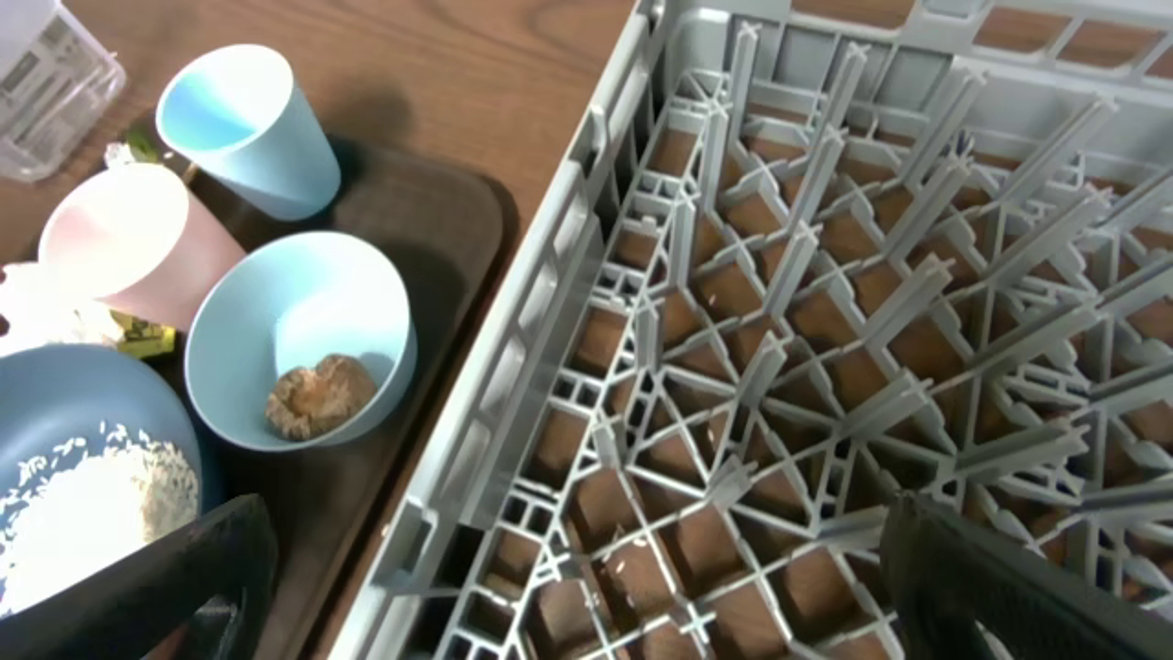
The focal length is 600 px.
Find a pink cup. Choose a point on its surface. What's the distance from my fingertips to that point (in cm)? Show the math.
Where the fingertips would meet: at (579, 545), depth ≈ 9.5 cm
Pink cup: at (140, 250), depth ≈ 30.1 cm
Ahead = object depth - fingertip depth = 30.1 - 9.5 = 20.6 cm
Right of the fingertips ≈ -22.5 cm
Down from the fingertips ≈ -7.4 cm
Distance = √(ahead² + right² + down²) = √(20.6² + (-22.5)² + (-7.4)²) = 31.4 cm
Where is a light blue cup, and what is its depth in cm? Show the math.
Location: (233, 116)
Edge pixels: (222, 181), (294, 79)
Size in pixels = √((294 - 222)² + (181 - 79)²) = 125 px
Real size ≈ 6.9 cm
Distance from the camera = focal length · real size / size in pixels = 600 · 6.9 / 125 = 33.1 cm
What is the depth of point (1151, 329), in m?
0.30
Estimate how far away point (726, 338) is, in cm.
31.9
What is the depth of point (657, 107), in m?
0.37
